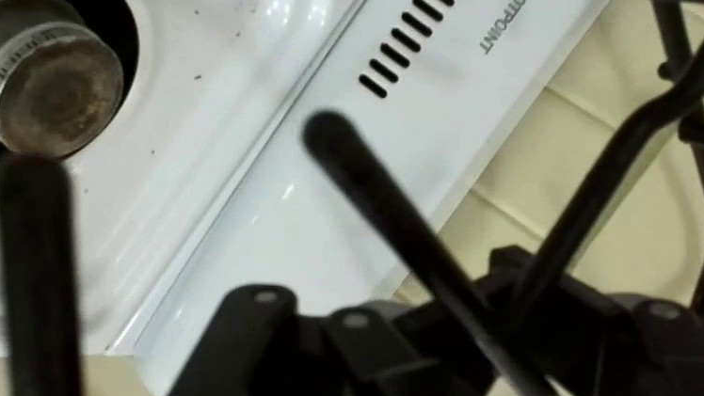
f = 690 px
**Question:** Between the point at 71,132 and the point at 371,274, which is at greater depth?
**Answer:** point at 371,274

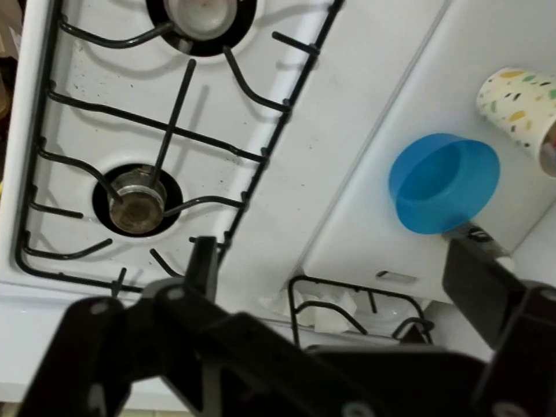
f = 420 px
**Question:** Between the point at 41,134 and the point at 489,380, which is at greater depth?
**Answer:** point at 41,134

